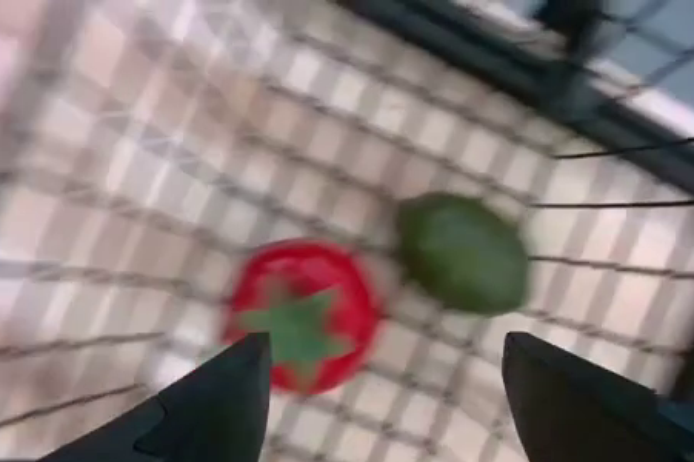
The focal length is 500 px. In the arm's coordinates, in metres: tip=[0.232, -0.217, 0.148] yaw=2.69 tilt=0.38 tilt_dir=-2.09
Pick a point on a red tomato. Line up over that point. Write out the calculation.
Red tomato: pixel (302, 314)
Spot straight below the gripper: (371, 325)
Error right in the image: about -0.028 m
Error up in the image: about 0.004 m
Image right, in the arm's axes = (cos(yaw), sin(yaw)) = (cos(2.69), sin(2.69)) = (-0.900, 0.436)
Image up, in the arm's axes = (-sin(yaw), cos(yaw)) = (-0.436, -0.900)
Move = error right * image right + error up * image up = -0.028 * (-0.900, 0.436) + 0.004 * (-0.436, -0.900) = (0.023, -0.016) m
Goal = tip + move = (0.232, -0.217) + (0.023, -0.016) = (0.255, -0.233) m
Length of the move = sqrt(0.023^2 + (-0.016)^2) = 0.028 m
Lined up before the move (within 0.02 m)? 0.028 >= 0.02, so no
